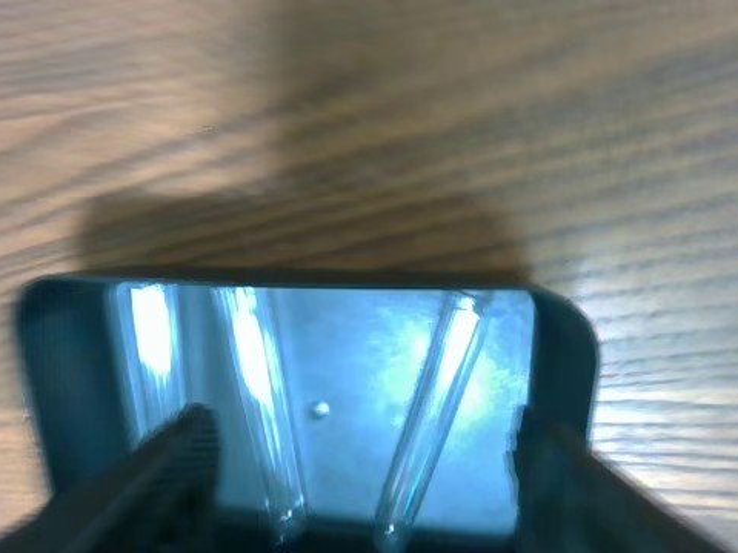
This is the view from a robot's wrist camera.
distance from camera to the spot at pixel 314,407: 201 millimeters
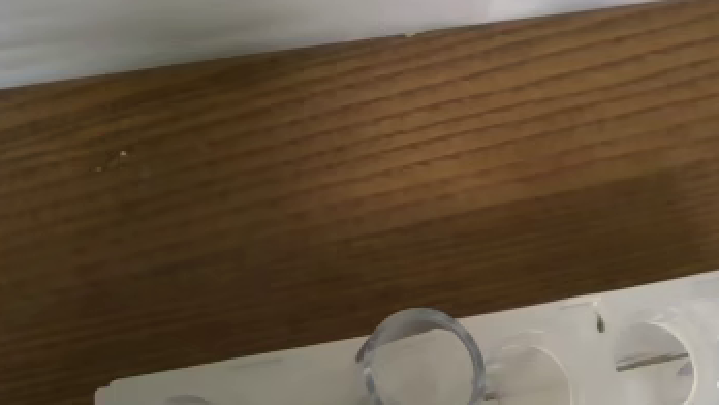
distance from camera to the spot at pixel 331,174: 244 millimeters
